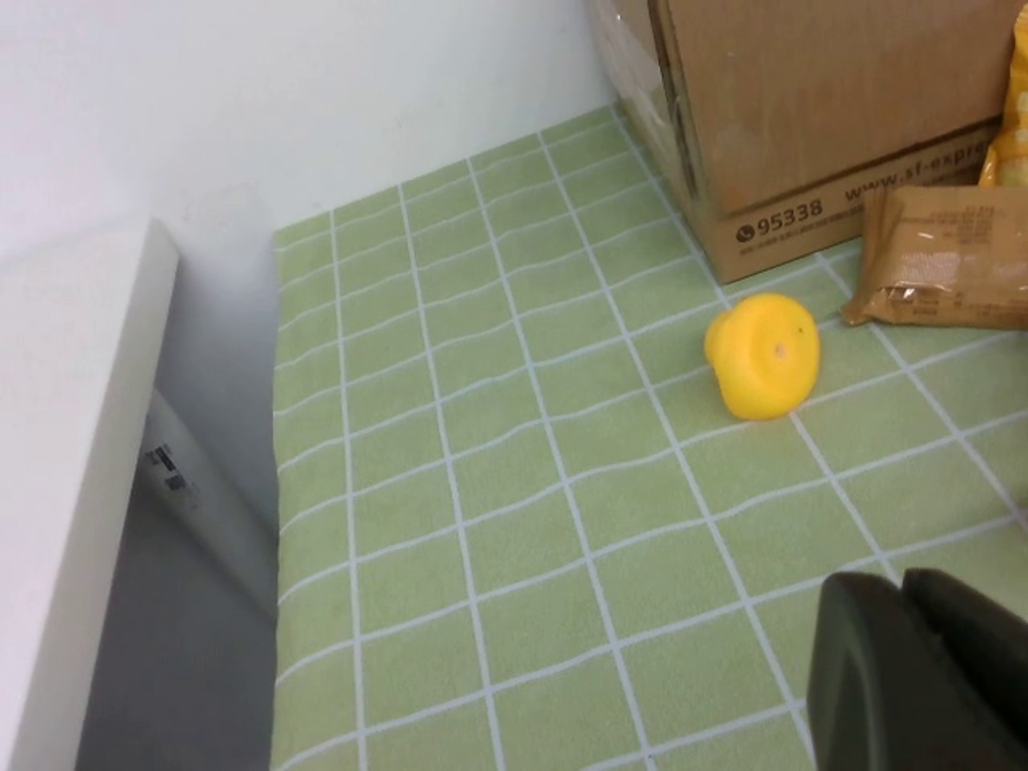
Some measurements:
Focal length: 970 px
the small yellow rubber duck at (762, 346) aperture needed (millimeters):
43
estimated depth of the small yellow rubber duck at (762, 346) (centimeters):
38.3
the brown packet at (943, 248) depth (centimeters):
39.3
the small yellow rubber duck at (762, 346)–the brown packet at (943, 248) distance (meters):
0.085
